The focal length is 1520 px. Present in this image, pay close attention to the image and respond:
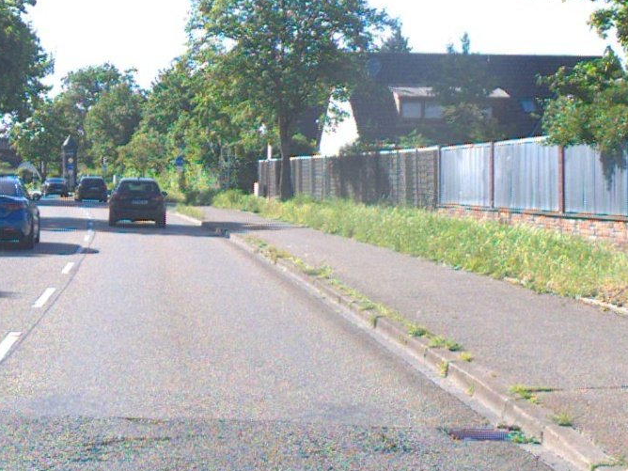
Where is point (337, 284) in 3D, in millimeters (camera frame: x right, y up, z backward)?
(326, -649, -21421)

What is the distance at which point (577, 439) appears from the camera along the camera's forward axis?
30.4ft

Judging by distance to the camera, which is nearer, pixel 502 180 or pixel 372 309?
pixel 372 309

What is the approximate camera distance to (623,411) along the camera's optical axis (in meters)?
9.96

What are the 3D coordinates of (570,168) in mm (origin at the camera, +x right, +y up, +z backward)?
(5392, 1354, -32631)

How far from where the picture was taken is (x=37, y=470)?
8.00m

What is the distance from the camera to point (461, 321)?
628 inches

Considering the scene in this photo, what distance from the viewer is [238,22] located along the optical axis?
2415 inches

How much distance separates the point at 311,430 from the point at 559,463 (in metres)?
1.65

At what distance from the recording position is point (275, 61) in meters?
56.2

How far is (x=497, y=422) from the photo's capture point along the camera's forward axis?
1046 cm

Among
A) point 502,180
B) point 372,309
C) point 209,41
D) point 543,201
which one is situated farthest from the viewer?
point 209,41

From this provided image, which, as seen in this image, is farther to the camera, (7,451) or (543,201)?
(543,201)

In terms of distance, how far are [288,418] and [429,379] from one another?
256 cm

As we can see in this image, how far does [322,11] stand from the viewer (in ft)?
194

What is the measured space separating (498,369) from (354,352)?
8.09 feet

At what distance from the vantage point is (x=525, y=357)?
1271 centimetres

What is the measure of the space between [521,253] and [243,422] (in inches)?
480

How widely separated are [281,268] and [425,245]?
2659mm

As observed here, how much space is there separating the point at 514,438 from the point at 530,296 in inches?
363

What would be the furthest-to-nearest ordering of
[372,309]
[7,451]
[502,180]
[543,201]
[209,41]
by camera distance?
1. [209,41]
2. [502,180]
3. [543,201]
4. [372,309]
5. [7,451]

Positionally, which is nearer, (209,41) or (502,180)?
(502,180)

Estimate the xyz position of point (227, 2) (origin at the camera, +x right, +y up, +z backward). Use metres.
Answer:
(-3.20, 8.24, -55.94)
